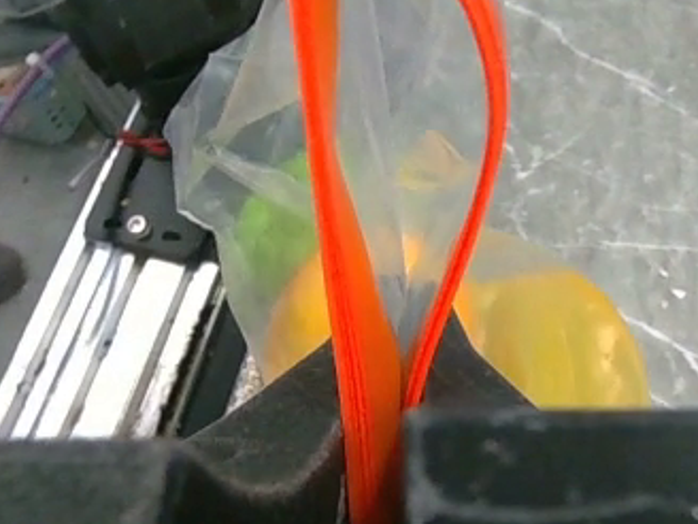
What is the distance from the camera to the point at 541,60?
484 mm

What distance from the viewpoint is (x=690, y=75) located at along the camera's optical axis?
464 millimetres

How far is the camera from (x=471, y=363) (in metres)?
0.101

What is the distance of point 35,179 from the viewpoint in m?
1.463

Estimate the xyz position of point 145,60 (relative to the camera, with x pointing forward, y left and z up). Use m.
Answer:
(0.385, 0.092, 0.092)

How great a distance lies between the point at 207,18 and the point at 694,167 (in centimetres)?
26.8

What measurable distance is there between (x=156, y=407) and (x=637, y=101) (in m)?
0.310

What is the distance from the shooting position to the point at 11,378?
0.456 meters

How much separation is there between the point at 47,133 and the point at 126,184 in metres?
1.035

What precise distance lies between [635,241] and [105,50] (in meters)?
0.278

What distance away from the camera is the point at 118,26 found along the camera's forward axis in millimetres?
372

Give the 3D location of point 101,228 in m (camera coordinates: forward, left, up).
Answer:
(0.472, 0.134, 0.019)

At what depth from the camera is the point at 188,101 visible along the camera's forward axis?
446mm

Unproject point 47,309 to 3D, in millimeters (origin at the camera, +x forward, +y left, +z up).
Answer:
(466, 158, -24)

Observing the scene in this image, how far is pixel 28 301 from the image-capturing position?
4.510 ft

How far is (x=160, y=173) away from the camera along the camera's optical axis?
48.2 centimetres

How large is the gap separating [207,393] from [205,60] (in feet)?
0.547

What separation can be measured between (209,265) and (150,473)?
432 millimetres
